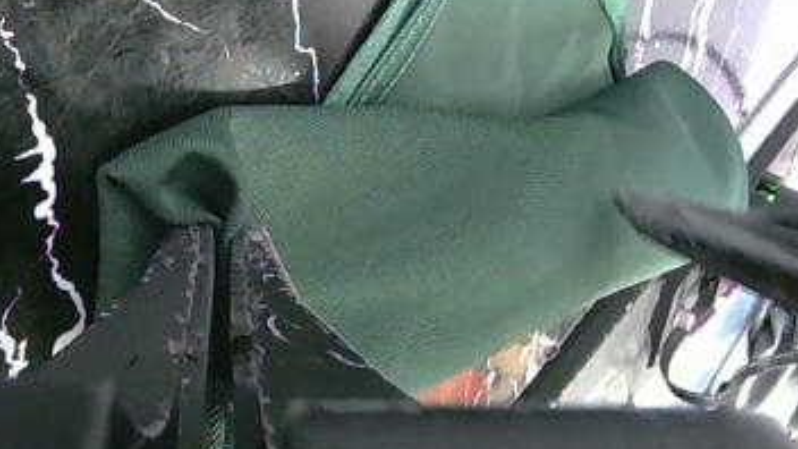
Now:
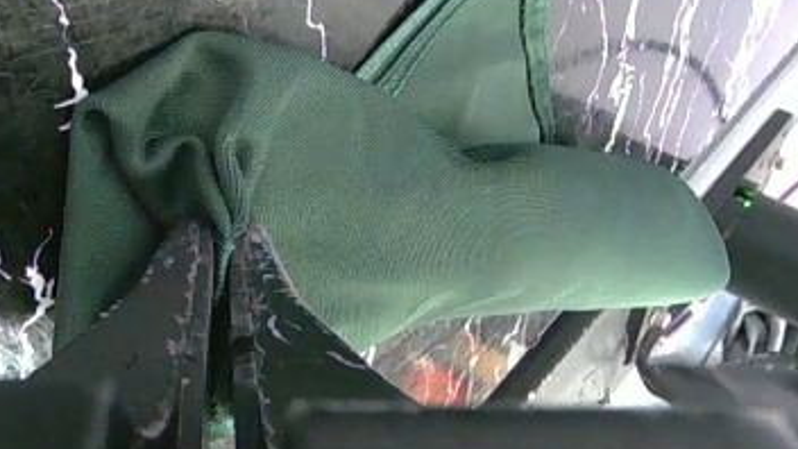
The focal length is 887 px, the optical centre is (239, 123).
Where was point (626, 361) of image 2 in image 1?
[650, 364]
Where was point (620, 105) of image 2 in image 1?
hidden
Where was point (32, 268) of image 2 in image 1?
[1, 330]
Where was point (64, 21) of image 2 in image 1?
[20, 66]
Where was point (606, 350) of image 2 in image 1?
[628, 354]
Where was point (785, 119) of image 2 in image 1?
out of view
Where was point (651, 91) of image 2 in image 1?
hidden
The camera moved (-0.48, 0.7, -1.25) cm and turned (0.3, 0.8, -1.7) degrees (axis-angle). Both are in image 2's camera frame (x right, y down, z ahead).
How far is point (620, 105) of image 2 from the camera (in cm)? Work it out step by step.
In image 1: hidden, so can't triangulate
Estimated depth ≈ 32.9 cm
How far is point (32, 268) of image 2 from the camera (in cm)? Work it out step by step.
In image 1: (1, 330)
Lens distortion: small
Without the rotation = (1, 330) rotated by (-0.3, -0.8, 1.7) degrees = (-19, 328)
Shift in y = 328 − 268 = 60 px
Pixels from centre = 328 − 123 = 205 px
Depth = (focal length × move down − pixels from centre × move ahead) / shift = (887 × 0.7 − 205 × (-1.25)) / 60 = (620.9 − (-256.25)) / 60 = 877.15 / 60 = 14.6 cm
